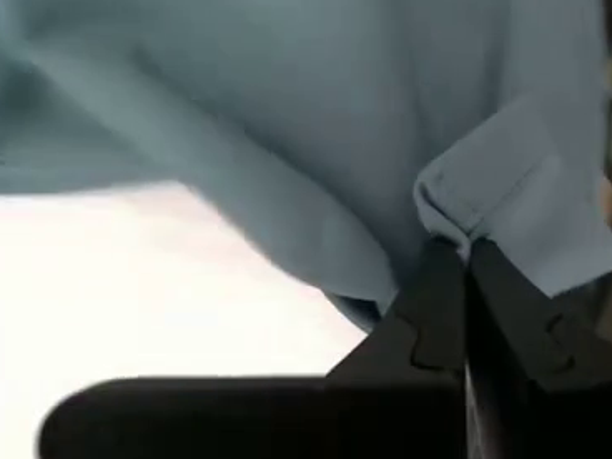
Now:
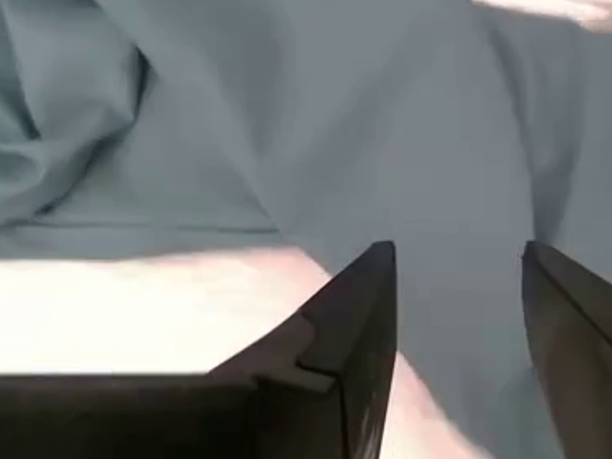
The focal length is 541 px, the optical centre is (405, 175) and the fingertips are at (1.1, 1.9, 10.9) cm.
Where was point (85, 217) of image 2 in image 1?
[22, 145]
